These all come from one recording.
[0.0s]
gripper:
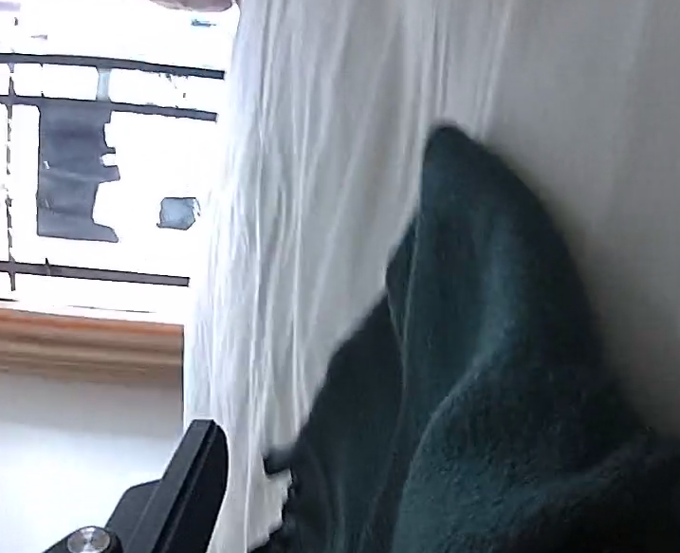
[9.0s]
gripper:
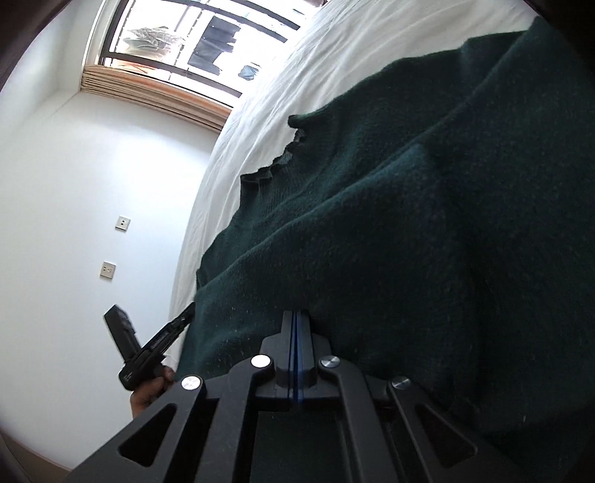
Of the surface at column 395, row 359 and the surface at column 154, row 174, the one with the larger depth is the surface at column 154, row 174.
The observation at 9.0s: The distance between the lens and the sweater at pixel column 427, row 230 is 8 centimetres.
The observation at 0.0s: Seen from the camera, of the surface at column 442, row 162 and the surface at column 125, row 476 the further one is the surface at column 125, row 476.
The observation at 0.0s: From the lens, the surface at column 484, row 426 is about 11 centimetres away.
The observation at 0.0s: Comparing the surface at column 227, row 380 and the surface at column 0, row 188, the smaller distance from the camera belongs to the surface at column 227, row 380.
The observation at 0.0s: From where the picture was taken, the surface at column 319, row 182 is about 39 centimetres away.
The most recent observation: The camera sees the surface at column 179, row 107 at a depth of 176 centimetres.
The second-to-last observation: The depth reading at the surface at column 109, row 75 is 244 centimetres.
